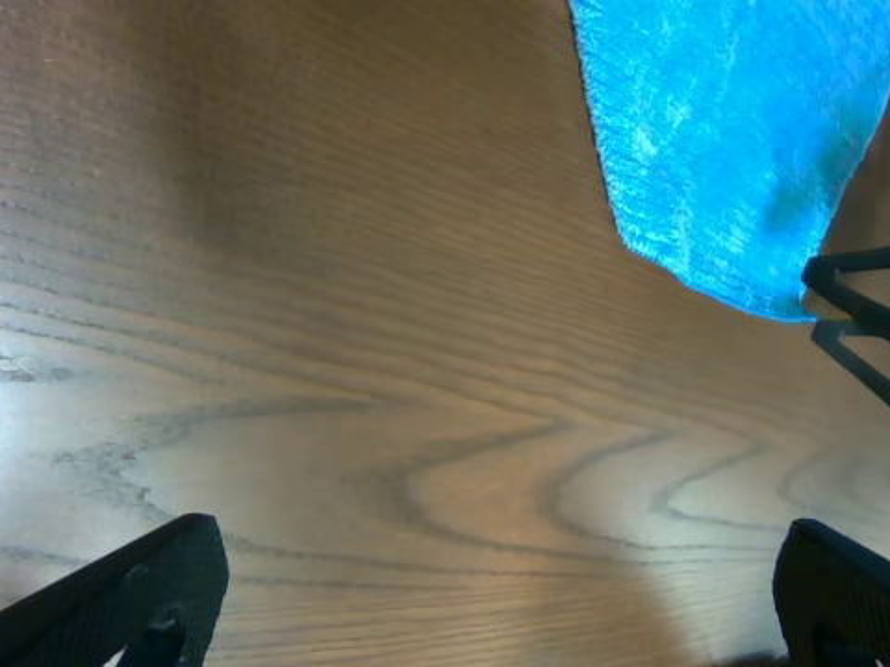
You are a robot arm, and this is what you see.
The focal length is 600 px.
Operator: How far is it, along the gripper's heading, from the fingertips to the cloth at <738, 86>?
Robot: Around 28.1 cm.
Operator: Is it a move to the right to line the TCP up with the cloth at <738, 86>?
Robot: Yes.
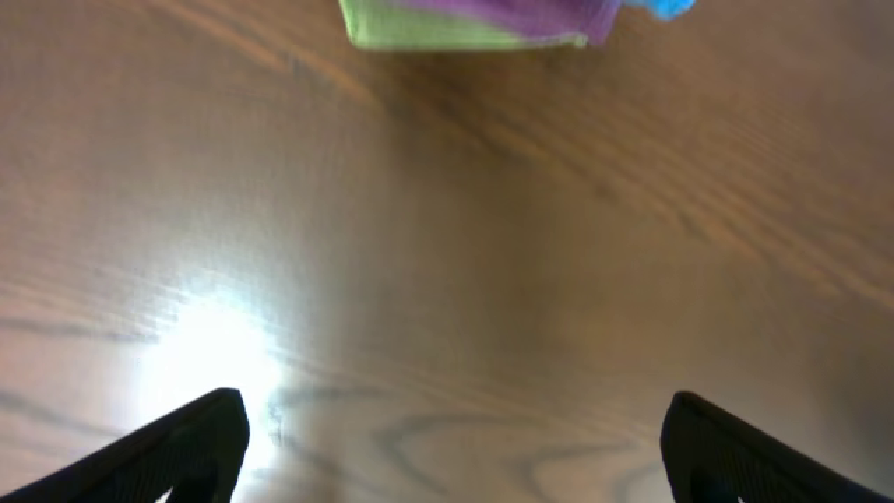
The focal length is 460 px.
Operator: How far is it, along the gripper's heading, from the fingertips to the purple cloth at <545, 20>?
Robot: Around 19.6 cm.
Operator: Is it a move to the right to line the TCP up with the purple cloth at <545, 20>?
Robot: Yes.
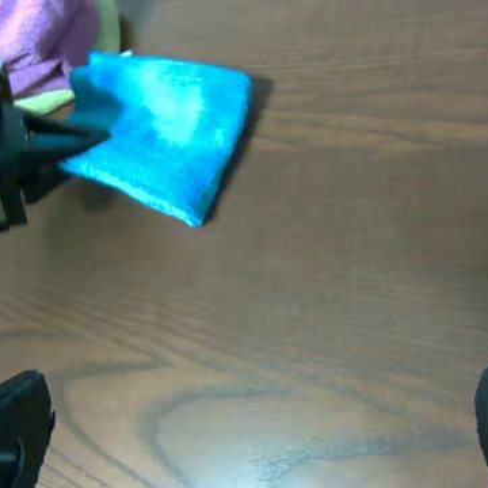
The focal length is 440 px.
Operator: How far is it, along the gripper's heading, from the fingertips to the purple cloth at <34, 34>?
Robot: Around 38.3 cm.
Operator: Is it a move to the right to line the TCP up with the purple cloth at <34, 34>?
Robot: No.
